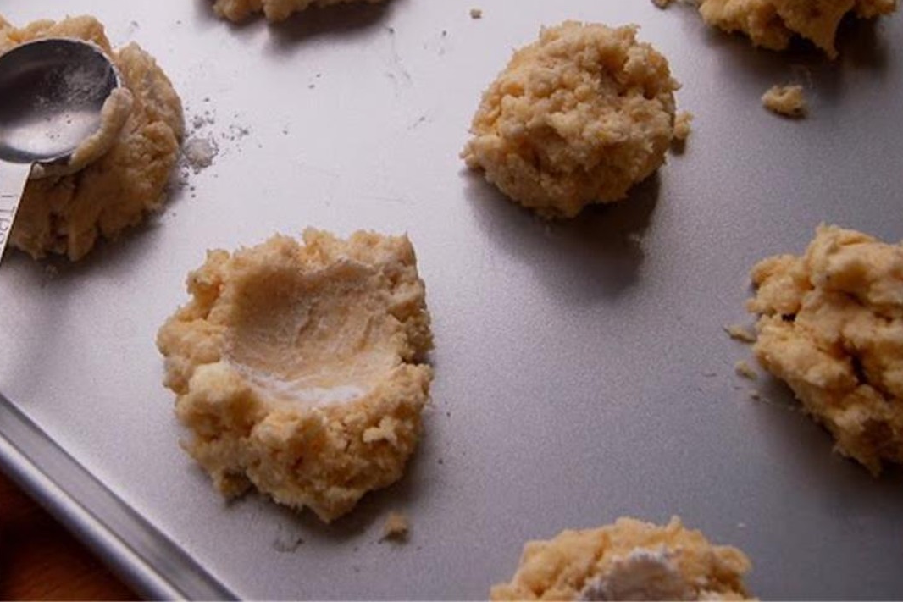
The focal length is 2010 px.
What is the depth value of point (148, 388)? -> 0.522m
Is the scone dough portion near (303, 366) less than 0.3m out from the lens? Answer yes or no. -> No
